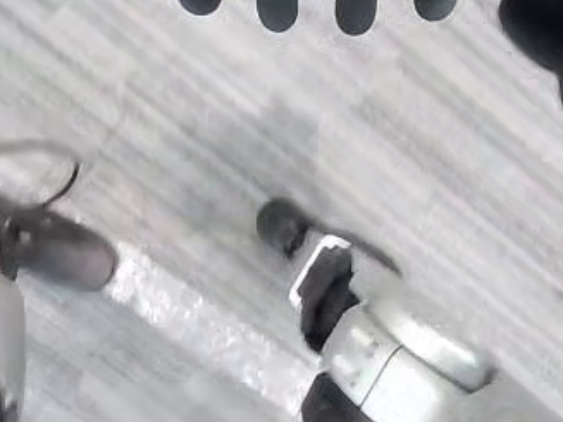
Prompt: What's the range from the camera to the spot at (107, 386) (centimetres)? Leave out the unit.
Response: 61.9

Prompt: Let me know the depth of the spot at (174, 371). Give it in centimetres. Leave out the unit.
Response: 62.1

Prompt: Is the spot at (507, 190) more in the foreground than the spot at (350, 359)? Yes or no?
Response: No

